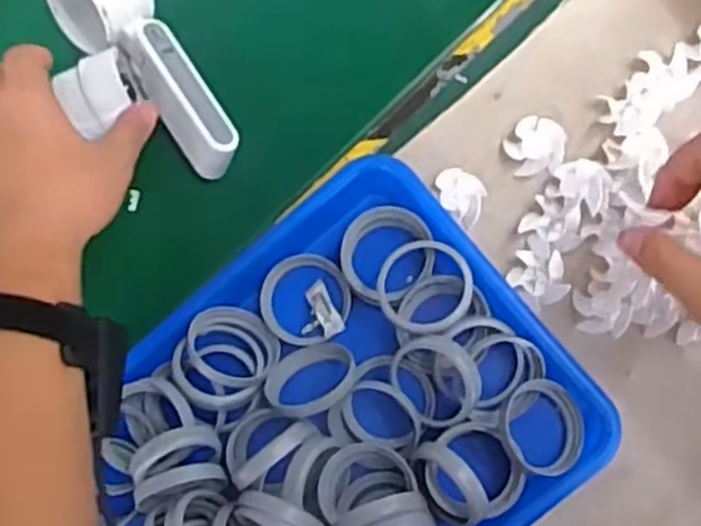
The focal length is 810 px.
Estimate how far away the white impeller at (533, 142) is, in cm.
52.2
